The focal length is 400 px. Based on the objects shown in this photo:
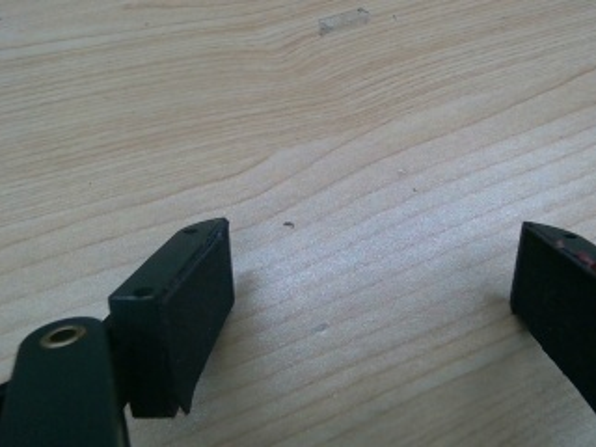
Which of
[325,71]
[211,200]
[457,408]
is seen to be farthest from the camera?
[325,71]

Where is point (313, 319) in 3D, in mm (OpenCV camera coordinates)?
(4, 25, 105)

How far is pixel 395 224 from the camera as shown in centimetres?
11.6

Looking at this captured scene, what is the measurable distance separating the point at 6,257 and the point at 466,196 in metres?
0.13

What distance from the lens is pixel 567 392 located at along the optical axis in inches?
3.60

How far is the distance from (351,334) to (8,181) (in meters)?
0.12

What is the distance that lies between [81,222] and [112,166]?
0.80 inches

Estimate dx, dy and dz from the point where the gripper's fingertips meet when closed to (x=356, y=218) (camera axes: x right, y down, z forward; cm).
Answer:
(-0.3, -0.8, 0.6)

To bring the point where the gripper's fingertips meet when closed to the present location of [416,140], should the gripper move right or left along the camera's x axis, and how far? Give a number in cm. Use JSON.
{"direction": "right", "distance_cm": 1.9}

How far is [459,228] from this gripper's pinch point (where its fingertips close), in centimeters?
2.7

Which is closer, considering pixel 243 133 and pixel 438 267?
pixel 438 267

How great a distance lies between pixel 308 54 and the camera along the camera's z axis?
0.15m

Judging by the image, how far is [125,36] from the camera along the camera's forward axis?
0.530ft

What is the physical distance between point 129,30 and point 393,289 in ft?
0.47

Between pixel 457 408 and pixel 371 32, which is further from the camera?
pixel 371 32

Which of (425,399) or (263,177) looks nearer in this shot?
(425,399)

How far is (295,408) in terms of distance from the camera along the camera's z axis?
0.10m

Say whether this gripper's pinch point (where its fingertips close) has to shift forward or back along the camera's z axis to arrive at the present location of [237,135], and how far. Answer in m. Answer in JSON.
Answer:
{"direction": "forward", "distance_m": 0.024}

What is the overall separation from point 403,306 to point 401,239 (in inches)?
0.77

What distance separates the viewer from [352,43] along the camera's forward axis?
153 mm

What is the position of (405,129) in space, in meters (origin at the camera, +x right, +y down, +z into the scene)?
(0.036, -0.031, 0.131)

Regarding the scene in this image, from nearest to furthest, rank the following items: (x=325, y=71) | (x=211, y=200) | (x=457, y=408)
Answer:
(x=457, y=408) → (x=211, y=200) → (x=325, y=71)

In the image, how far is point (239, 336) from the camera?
105mm

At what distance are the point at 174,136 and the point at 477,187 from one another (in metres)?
0.10

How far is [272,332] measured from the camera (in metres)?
0.10

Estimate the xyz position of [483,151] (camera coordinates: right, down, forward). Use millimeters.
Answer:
(60, -23, 125)

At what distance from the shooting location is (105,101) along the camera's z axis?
0.14 m
